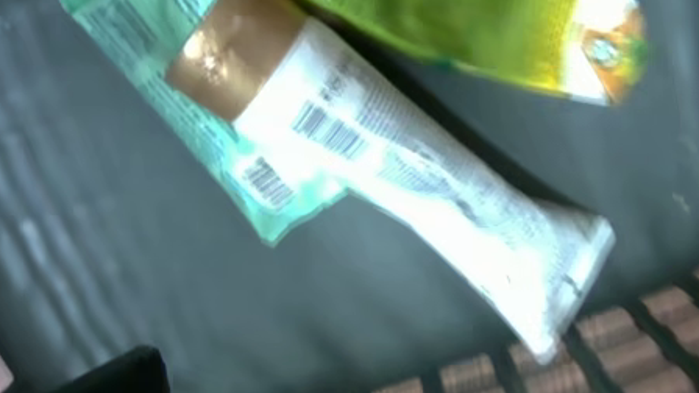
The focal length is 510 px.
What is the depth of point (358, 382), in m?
0.259
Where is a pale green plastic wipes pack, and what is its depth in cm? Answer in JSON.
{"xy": [139, 10], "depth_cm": 20.1}
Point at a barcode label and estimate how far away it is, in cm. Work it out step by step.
Location: (323, 128)
Opposite edges: (299, 115), (362, 149)
Size in pixels = sqrt((362 - 299)^2 + (149 - 115)^2) = 72 px
Actual size ≈ 2.4 cm
Depth = focal length * actual size / size in pixels = 510 * 2.4 / 72 = 17.0 cm
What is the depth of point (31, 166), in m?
0.221
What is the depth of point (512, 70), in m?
0.192
